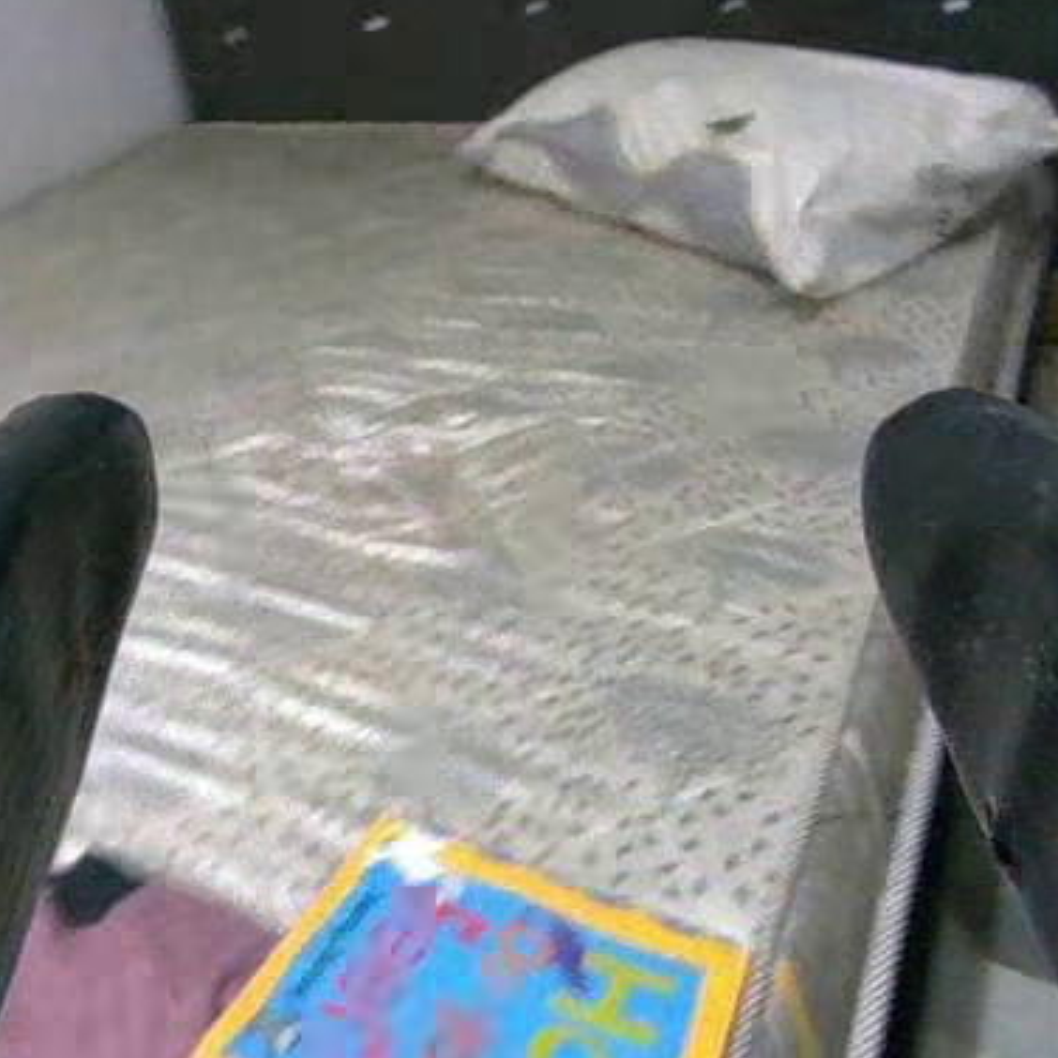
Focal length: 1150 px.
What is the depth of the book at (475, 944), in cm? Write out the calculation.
Physical size ~ 19.6 cm
Opposite edges: (279, 944), (738, 944)
Apparent size = 738 - 279 = 459 px
Distance = focal length * physical size / apparent size = 1150 * 19.6 / 459 = 49.1 cm
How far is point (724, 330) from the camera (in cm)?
98.8
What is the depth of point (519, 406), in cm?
92.6
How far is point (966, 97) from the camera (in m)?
1.05
